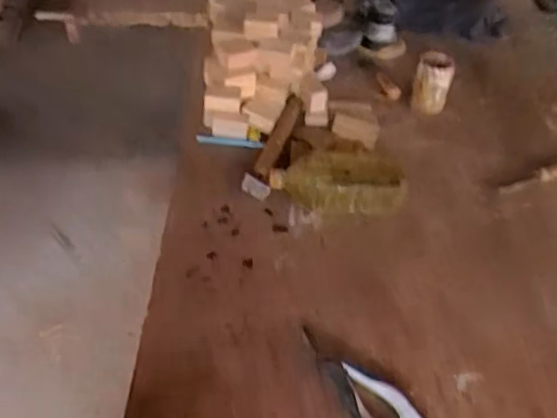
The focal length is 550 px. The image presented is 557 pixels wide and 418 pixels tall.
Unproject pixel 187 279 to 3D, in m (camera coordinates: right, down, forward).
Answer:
(-0.128, 0.100, 0.767)

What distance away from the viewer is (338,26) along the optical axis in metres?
1.342

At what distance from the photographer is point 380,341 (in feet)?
2.357

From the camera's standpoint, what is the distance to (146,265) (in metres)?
1.736

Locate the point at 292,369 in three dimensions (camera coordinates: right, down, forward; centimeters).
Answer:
(1.8, 19.9, 67.7)

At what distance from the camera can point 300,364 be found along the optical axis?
2.239ft

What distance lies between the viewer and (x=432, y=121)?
1.070 m

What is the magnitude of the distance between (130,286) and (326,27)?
0.937 m

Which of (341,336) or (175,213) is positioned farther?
(175,213)

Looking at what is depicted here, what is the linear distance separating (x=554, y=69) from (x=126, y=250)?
128.3 centimetres

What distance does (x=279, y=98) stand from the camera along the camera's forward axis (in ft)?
3.444

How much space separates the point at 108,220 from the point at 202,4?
1003 mm

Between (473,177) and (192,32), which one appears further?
(192,32)

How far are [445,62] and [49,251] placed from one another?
1382 mm

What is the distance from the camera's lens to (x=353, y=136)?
1016mm

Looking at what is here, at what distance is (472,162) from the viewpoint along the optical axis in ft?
3.236

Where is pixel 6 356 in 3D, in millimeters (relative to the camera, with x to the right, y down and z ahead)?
(-777, 420, 1499)

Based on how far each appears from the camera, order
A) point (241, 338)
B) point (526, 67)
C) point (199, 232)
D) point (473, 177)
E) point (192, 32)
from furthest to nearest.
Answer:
point (192, 32) → point (526, 67) → point (473, 177) → point (199, 232) → point (241, 338)

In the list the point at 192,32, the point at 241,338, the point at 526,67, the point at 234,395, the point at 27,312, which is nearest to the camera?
the point at 234,395

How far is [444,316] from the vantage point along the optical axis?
77.2 centimetres

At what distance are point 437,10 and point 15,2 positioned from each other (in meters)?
1.921

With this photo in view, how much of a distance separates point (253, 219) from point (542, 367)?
1.461 feet
